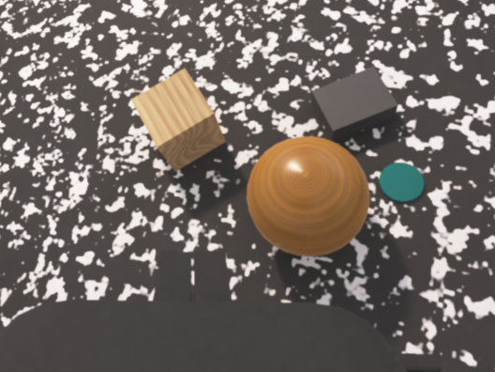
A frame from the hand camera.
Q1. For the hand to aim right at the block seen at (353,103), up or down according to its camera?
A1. Up

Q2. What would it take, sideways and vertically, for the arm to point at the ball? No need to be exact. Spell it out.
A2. Six centimetres to the right, one centimetre up

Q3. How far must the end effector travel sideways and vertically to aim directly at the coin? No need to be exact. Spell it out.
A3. Thirteen centimetres to the right, zero centimetres up

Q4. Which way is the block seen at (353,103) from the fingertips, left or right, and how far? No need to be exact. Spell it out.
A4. Ten centimetres to the right

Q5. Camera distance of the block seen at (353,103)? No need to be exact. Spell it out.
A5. Thirty centimetres

